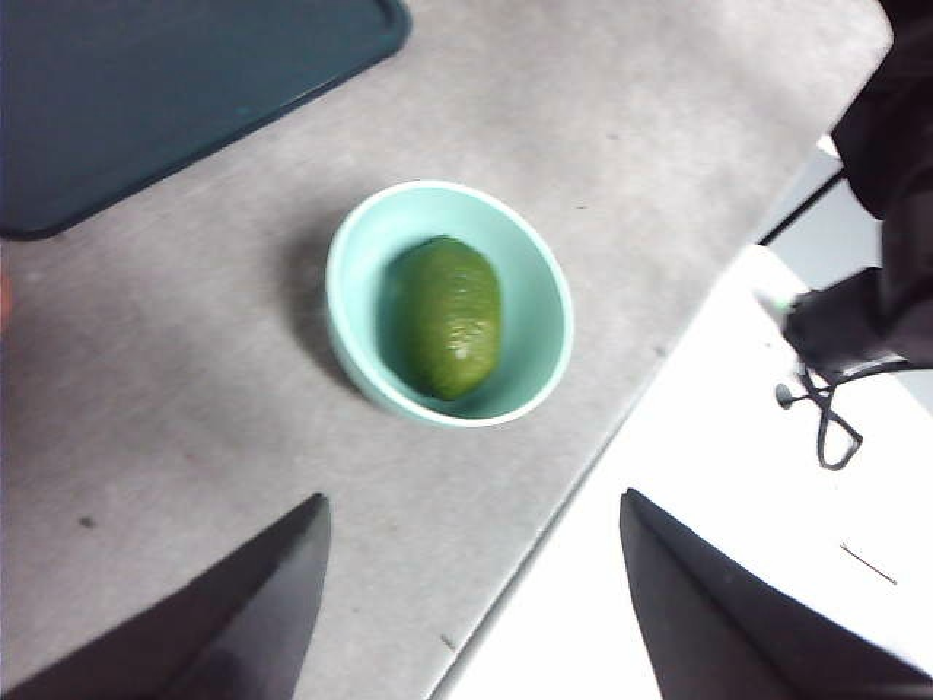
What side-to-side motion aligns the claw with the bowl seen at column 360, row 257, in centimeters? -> About 6.0 cm left, I think.
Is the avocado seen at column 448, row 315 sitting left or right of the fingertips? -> Left!
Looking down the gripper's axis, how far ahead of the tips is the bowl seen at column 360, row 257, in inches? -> The bowl seen at column 360, row 257: 8.9 in.
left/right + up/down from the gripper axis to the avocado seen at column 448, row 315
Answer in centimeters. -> It's 1.5 cm left and 2.2 cm down in the gripper's frame.
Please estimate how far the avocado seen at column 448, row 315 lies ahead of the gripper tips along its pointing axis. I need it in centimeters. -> 19.1 cm forward.
